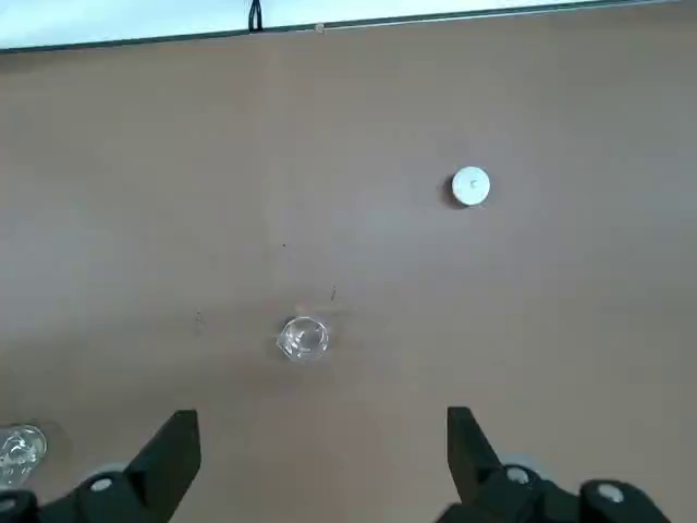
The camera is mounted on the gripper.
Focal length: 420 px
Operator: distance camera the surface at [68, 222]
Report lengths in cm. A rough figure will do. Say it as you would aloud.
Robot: Sixty centimetres
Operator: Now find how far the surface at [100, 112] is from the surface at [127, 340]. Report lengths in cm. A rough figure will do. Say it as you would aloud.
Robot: Thirty-three centimetres
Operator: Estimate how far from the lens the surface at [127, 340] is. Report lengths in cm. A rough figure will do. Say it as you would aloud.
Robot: Sixty centimetres
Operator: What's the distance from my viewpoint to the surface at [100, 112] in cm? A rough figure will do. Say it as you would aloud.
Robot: Fifty-nine centimetres
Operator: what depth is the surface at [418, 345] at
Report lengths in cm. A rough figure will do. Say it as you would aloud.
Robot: Sixty-one centimetres
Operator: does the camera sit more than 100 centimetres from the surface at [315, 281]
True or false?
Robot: False
